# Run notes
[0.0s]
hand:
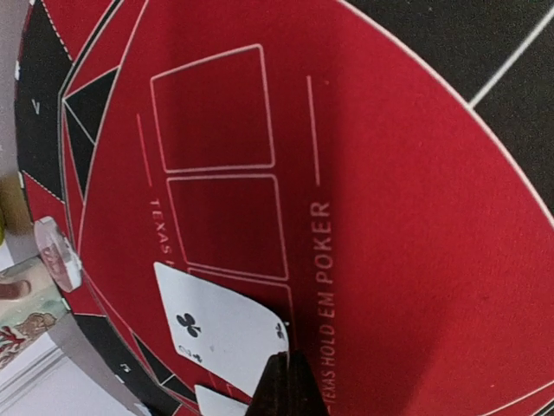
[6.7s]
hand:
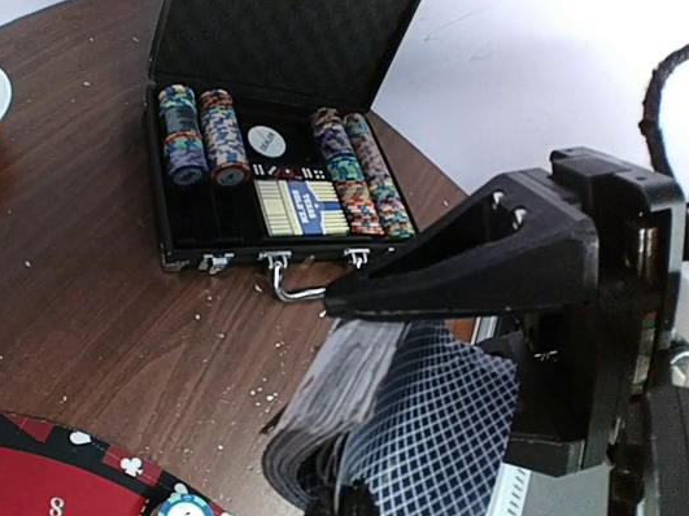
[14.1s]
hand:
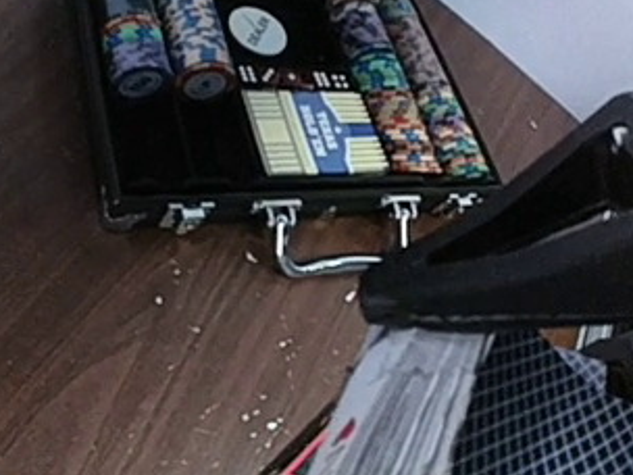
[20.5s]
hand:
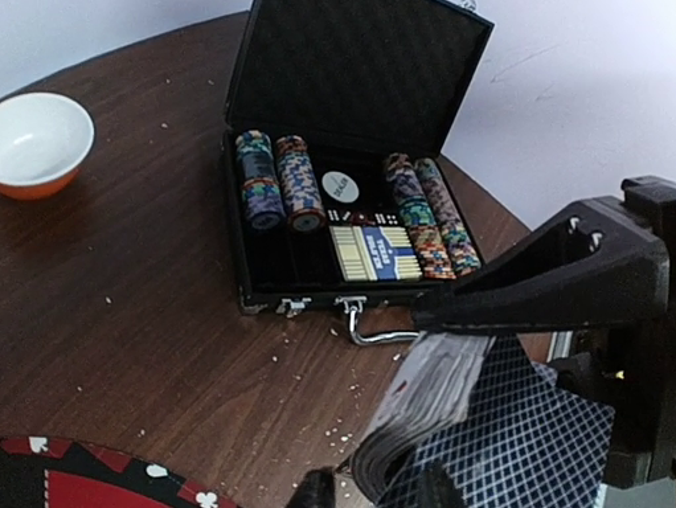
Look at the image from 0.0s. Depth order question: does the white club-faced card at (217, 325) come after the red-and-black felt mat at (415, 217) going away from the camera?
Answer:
Yes
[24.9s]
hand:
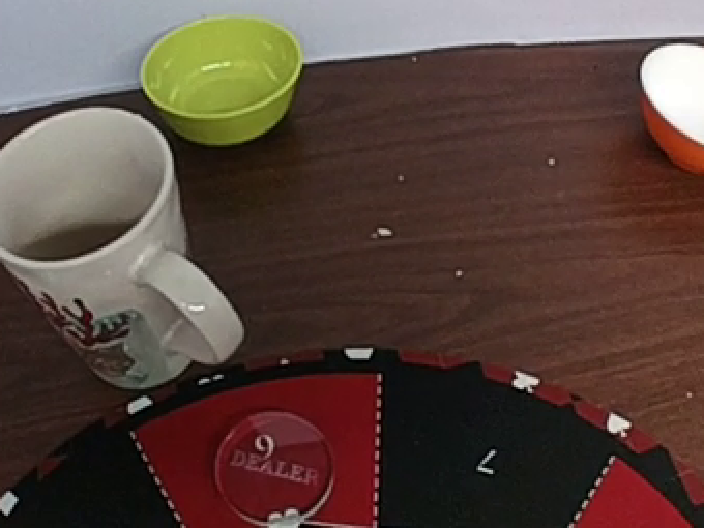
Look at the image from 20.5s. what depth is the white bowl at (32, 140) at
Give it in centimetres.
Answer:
35.4 cm
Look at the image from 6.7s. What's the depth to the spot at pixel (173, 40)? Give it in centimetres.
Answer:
38.8 cm
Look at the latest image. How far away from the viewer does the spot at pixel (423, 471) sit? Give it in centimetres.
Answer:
35.2 cm
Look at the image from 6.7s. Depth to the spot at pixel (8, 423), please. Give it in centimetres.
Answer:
22.3 cm
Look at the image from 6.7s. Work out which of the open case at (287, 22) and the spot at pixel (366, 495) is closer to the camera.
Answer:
The spot at pixel (366, 495)
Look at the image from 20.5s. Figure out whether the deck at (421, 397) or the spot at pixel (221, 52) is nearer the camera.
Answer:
The deck at (421, 397)
